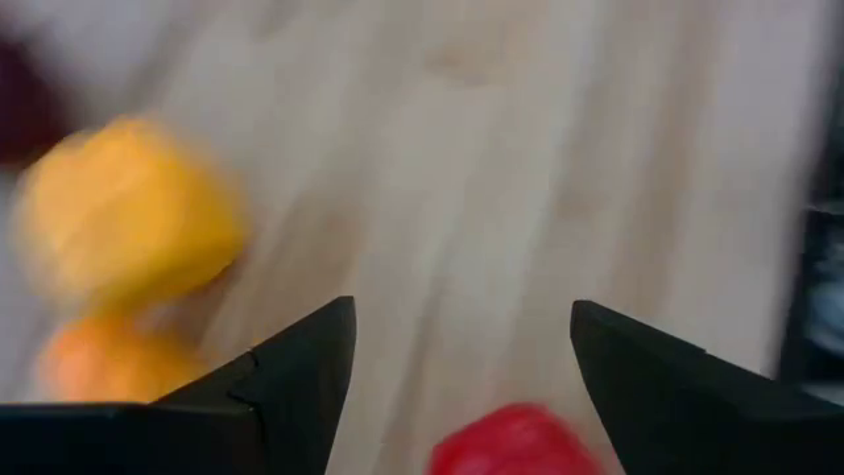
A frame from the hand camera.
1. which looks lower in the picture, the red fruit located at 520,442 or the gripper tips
the red fruit located at 520,442
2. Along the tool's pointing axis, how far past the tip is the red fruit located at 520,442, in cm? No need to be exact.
4 centimeters
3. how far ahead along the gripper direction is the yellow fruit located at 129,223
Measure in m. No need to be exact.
0.06 meters
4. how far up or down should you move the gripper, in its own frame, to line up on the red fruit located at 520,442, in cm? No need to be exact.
down by 8 centimeters
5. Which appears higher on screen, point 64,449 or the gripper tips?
the gripper tips
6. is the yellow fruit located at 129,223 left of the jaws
yep
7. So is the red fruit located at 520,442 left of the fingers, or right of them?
right
